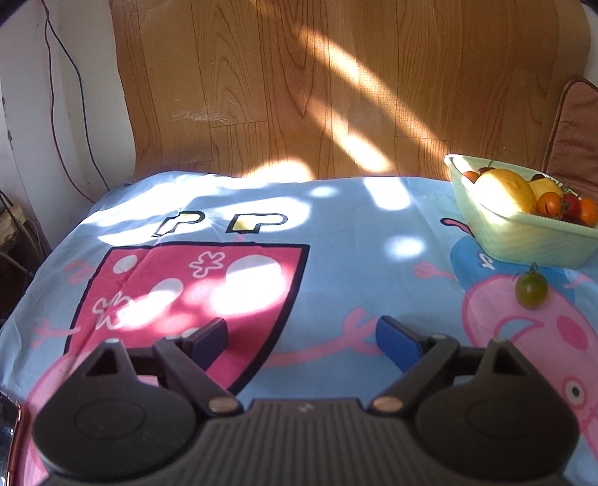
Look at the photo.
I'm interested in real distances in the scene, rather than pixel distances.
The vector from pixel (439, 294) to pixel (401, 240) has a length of 7 cm.
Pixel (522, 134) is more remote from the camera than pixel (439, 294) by 14 cm.
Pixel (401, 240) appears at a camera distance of 23 cm.
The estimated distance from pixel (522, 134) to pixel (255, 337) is 48 cm.
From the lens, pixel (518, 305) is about 16 cm away.
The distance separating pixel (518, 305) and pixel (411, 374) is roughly 15 cm.
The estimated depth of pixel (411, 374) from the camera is 7 cm.
